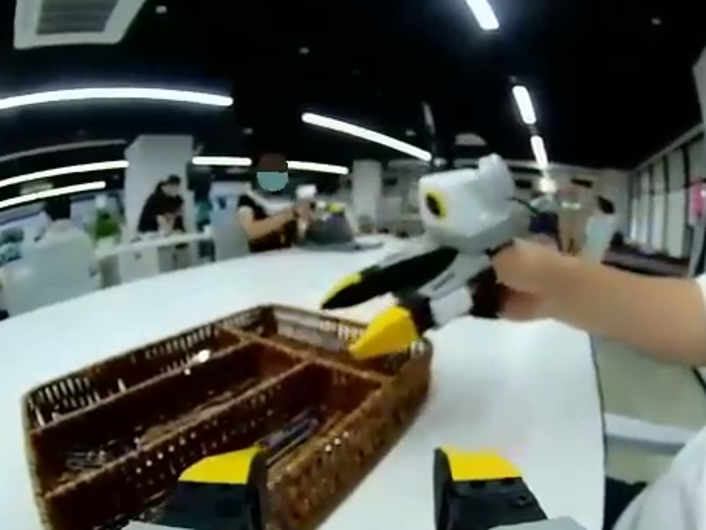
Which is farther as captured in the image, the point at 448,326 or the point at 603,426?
the point at 448,326

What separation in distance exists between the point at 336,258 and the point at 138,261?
208.3cm

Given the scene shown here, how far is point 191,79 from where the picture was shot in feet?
9.887

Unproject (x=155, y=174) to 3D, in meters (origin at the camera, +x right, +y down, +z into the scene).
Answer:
(-2.555, -1.293, 3.648)

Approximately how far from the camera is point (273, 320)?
0.446m

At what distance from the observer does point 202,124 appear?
3.975 m

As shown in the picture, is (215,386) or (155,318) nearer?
(215,386)

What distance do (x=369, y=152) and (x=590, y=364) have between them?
468.7 cm

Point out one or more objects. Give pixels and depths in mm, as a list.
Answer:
- wicker tray [342,428]: 181 mm

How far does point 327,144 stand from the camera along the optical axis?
14.943 feet

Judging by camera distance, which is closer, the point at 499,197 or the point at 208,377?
the point at 499,197

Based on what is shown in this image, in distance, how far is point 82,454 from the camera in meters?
0.160

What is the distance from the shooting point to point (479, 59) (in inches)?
110.26

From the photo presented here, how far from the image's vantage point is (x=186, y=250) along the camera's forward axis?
3093 mm

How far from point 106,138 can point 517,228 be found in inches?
185.37

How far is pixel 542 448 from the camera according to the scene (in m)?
0.211

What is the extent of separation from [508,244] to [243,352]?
0.276m

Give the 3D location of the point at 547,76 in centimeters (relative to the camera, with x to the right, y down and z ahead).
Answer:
(216.3, -218.7, 273.8)
